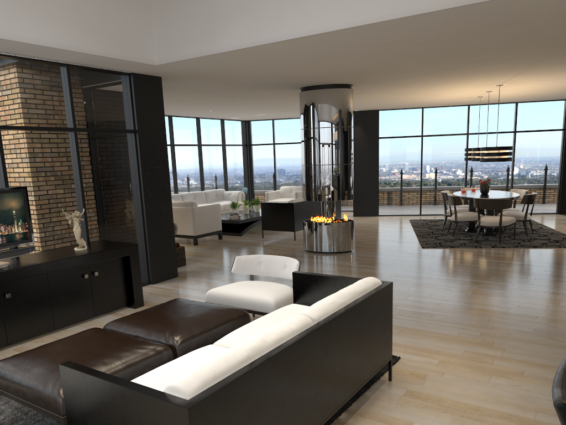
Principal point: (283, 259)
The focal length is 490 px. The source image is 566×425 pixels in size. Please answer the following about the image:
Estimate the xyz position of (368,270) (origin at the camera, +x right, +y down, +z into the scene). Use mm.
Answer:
(1236, 158, 7015)

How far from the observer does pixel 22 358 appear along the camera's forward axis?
9.93ft

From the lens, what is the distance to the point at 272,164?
14.6m

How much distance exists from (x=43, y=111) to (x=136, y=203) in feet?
5.18

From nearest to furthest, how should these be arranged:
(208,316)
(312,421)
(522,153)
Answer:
(312,421) → (208,316) → (522,153)

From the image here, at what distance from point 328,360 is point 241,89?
6.32 m

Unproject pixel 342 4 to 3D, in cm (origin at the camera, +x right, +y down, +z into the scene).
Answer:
(53, -226, 433)

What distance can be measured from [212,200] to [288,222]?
12.8 ft

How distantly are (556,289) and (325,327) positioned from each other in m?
4.29

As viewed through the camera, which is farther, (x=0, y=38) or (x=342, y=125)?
(x=342, y=125)

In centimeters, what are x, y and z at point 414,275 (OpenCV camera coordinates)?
(178, 22, 660)

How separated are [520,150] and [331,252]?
6.81 metres

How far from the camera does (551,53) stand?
19.3 feet

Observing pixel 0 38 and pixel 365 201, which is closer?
pixel 0 38

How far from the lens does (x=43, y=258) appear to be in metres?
4.85

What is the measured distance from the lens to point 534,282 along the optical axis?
6052 millimetres

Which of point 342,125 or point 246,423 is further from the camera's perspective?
point 342,125

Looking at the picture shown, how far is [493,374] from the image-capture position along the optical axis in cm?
362

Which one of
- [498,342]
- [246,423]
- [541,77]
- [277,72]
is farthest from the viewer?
[541,77]

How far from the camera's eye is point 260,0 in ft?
15.7

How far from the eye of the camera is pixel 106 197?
238 inches

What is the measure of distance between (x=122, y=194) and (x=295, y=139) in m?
8.84

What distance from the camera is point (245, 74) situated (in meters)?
6.54
